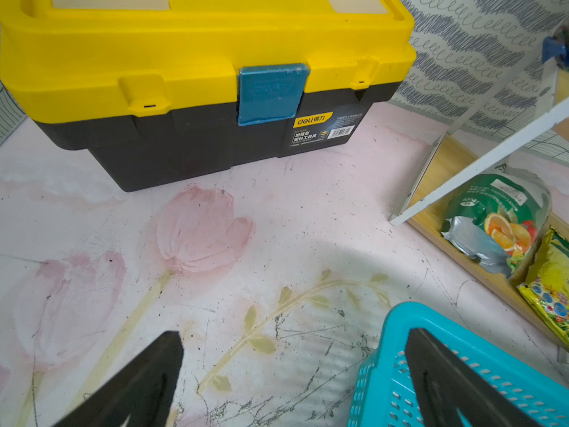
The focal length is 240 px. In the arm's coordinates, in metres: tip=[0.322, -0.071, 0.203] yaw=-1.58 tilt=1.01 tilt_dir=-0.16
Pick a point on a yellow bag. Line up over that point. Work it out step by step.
Yellow bag: pixel (567, 295)
Going straight down, the gripper lands at: (255, 350)
Offset right in the image ~ 0.382 m
Offset up in the image ~ 0.056 m
Image right, in the arm's axes = (cos(yaw), sin(yaw)) = (cos(-1.58), sin(-1.58)) = (-0.009, -1.000)
Image up, in the arm's axes = (-sin(yaw), cos(yaw)) = (1.000, -0.009)
Move = offset right * image right + offset up * image up = 0.382 * (-0.009, -1.000) + 0.056 * (1.000, -0.009) = (0.053, -0.383) m
Goal = tip + move = (0.322, -0.071) + (0.053, -0.383) = (0.375, -0.454) m
Length of the move = sqrt(0.053**2 + (-0.383)**2) = 0.387 m
Lined up to begin with (within 0.02 m)? 0.387 >= 0.02, so no
